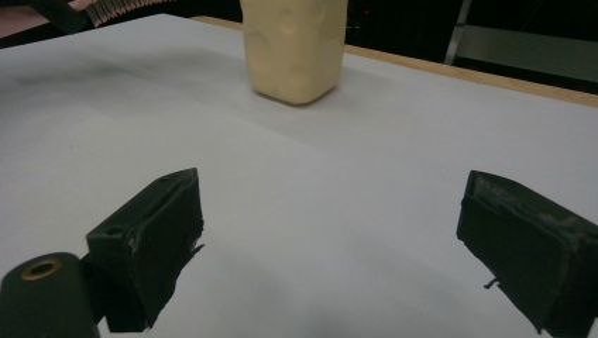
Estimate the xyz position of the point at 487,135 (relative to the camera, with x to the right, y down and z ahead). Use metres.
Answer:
(0.168, -0.029, 0.271)

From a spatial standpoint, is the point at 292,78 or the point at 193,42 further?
the point at 193,42

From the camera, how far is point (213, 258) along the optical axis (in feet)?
0.57

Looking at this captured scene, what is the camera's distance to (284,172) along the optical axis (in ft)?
0.77

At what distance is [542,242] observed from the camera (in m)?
0.07

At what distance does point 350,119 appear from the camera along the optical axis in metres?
0.30

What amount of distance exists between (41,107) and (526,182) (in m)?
0.45

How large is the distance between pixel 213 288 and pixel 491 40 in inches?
68.13

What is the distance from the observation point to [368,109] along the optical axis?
12.22 inches

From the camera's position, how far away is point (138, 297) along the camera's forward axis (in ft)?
0.20

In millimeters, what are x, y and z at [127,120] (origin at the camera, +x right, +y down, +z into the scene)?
(-165, -46, 294)

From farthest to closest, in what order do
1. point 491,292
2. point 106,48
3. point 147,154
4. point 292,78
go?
point 106,48
point 292,78
point 147,154
point 491,292

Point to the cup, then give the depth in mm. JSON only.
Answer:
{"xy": [295, 45], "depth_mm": 270}

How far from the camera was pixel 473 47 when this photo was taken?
1.50m

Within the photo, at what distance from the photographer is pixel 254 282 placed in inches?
6.42

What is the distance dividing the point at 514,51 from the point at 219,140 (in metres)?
1.65

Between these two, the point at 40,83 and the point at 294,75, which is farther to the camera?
the point at 40,83

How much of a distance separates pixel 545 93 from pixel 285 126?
12.26 inches
